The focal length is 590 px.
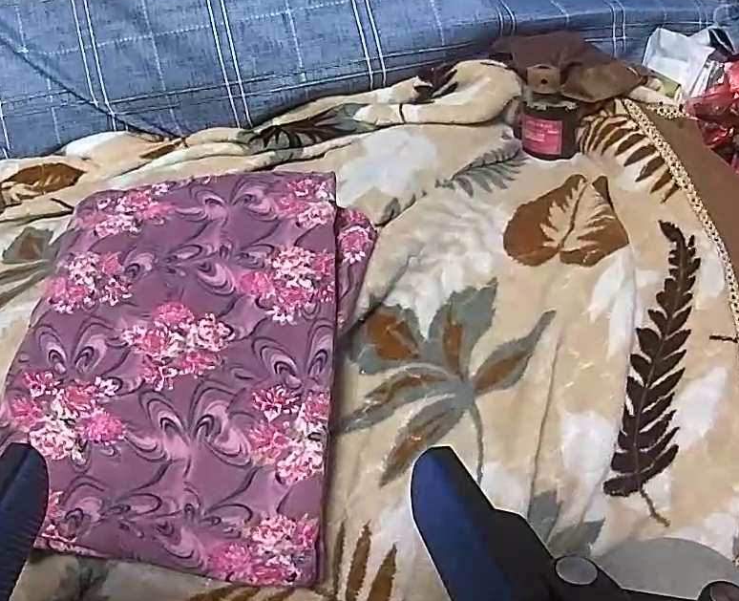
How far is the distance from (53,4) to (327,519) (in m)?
0.61

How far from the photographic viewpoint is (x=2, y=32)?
51.8cm

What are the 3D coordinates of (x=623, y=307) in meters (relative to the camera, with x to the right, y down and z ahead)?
(0.183, 0.005, 0.391)

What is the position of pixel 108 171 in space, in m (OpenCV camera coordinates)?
(-0.274, -0.140, 0.569)

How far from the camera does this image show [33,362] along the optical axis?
1.109ft

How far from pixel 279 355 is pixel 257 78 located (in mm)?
378

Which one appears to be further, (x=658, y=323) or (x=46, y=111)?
(x=46, y=111)

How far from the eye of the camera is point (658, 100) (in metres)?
0.55

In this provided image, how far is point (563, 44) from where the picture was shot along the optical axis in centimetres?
57.6

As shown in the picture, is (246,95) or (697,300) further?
(246,95)

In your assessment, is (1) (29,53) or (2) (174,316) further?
(1) (29,53)

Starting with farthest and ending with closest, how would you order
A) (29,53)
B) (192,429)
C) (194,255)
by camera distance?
1. (29,53)
2. (194,255)
3. (192,429)

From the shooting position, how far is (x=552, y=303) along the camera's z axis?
1.342 feet

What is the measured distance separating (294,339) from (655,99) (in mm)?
468

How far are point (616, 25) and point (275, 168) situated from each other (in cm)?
45.3

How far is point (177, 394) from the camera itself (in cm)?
33.2

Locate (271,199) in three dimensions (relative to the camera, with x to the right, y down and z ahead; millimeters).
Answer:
(-70, -74, 418)

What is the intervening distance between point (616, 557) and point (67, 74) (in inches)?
27.06

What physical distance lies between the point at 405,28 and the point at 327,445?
465 millimetres

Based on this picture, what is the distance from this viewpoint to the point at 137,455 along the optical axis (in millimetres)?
311

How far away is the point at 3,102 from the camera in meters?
0.56

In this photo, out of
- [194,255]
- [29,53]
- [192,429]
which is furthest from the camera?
[29,53]

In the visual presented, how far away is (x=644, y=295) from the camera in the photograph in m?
0.41
